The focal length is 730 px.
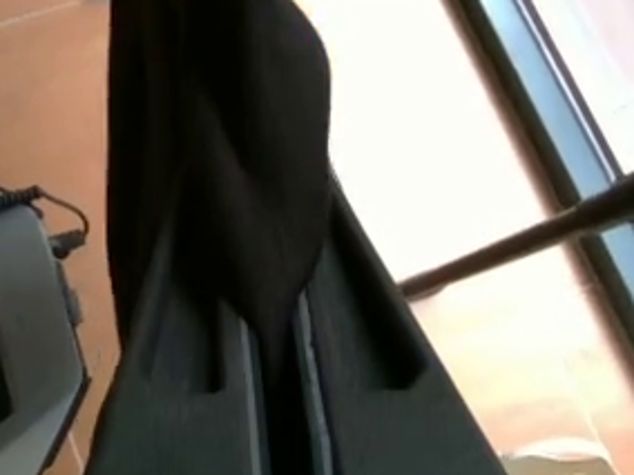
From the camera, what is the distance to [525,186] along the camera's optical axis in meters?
1.334

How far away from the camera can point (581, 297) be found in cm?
139.1

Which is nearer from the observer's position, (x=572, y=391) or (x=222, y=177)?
(x=222, y=177)

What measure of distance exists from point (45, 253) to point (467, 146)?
762mm

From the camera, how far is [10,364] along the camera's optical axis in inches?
34.87

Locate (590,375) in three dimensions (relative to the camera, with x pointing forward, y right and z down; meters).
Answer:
(1.366, 0.464, 0.240)

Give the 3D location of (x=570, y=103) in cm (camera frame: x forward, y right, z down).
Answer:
(130.6, 42.1, -23.1)

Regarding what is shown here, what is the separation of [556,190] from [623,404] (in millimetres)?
390

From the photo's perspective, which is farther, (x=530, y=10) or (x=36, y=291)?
(x=530, y=10)

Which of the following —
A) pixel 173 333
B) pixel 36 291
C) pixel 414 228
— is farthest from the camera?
pixel 414 228

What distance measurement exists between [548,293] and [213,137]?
1354mm

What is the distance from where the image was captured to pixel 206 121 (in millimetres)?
97

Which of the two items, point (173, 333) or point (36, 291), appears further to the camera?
point (36, 291)

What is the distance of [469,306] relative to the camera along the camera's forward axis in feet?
4.413

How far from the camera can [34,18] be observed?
1228 mm

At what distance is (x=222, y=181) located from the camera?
3.73 inches

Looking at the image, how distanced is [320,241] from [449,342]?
126.1 centimetres

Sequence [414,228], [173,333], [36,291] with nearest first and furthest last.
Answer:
1. [173,333]
2. [36,291]
3. [414,228]

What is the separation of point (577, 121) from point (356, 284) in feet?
4.238

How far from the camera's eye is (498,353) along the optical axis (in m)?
1.340

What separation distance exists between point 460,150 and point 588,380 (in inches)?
18.04

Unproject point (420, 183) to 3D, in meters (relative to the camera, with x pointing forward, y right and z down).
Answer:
(1.304, 0.170, -0.094)

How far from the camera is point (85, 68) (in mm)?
1239
